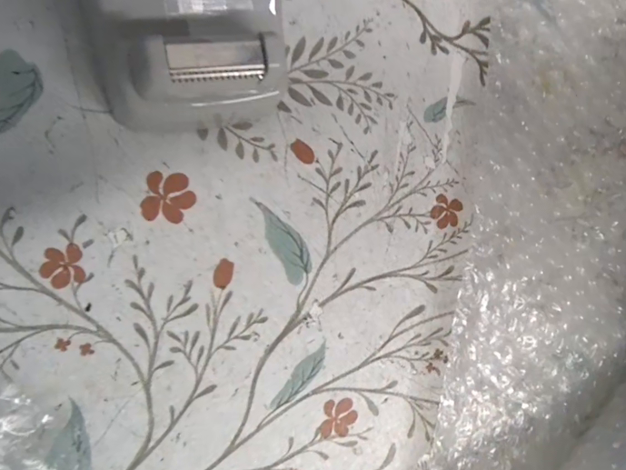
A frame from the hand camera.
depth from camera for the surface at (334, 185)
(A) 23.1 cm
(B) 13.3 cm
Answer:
A
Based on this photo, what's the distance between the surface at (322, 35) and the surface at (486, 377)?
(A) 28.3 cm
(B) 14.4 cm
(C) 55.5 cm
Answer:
B
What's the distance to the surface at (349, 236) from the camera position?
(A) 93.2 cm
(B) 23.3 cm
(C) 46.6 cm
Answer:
B
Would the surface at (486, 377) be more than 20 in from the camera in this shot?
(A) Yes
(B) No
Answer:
B
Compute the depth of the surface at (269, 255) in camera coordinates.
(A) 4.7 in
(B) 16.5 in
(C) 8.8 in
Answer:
C
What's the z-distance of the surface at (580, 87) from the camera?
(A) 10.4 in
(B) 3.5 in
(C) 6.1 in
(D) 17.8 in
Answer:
A
